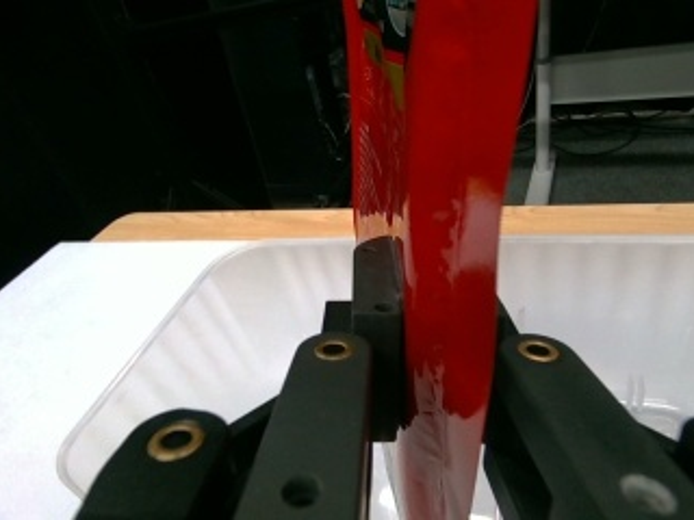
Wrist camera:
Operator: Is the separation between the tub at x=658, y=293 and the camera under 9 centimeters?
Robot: no
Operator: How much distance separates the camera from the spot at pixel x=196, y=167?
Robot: The z-distance from the camera to the spot at pixel x=196, y=167 is 141.8 centimeters.
